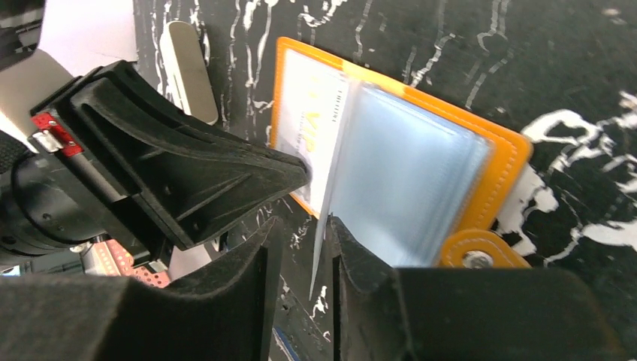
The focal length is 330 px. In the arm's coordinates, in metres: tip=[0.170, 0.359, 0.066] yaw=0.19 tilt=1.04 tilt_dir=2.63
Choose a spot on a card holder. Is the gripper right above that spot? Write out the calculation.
Card holder: at (412, 158)
Going straight down, the gripper lands at: (366, 203)
Gap right in the image ~ 0.027 m
Gap up in the image ~ 0.028 m
Image right, in the arm's axes = (cos(yaw), sin(yaw)) = (cos(0.19), sin(0.19)) = (0.982, 0.189)
Image up, in the arm's axes = (-sin(yaw), cos(yaw)) = (-0.189, 0.982)
Move = gap right * image right + gap up * image up = 0.027 * (0.982, 0.189) + 0.028 * (-0.189, 0.982) = (0.021, 0.033) m
Goal = tip + move = (0.170, 0.359) + (0.021, 0.033) = (0.191, 0.392) m
Distance to move = sqrt(0.021**2 + 0.033**2) = 0.039 m
Lined up (within 0.02 m)? 0.039 >= 0.02, so no
